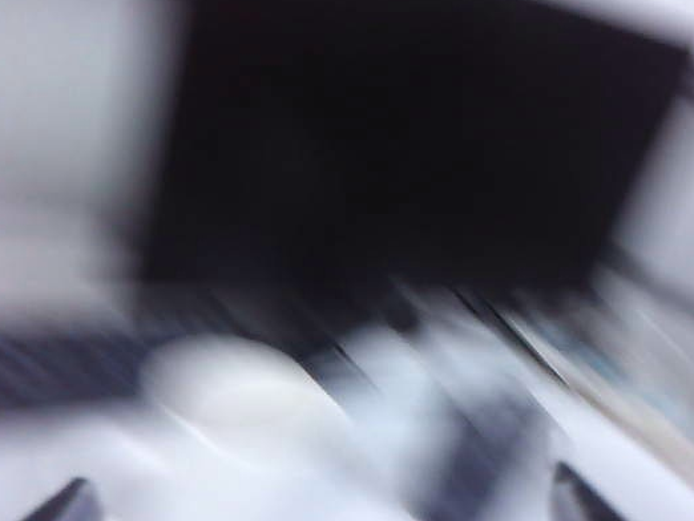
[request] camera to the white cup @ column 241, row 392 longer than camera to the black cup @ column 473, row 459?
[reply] No.
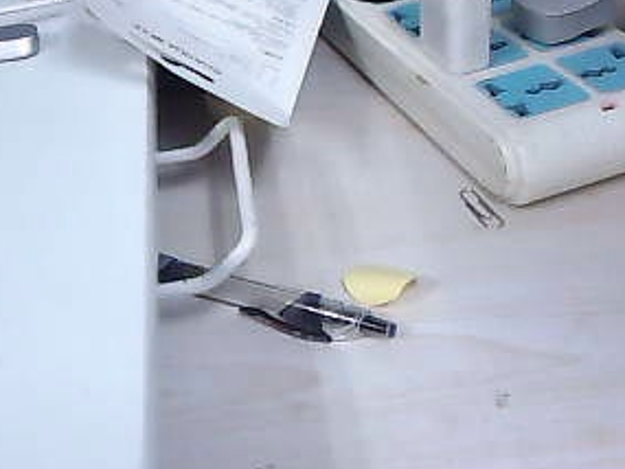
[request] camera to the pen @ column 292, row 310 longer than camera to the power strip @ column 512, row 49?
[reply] No.
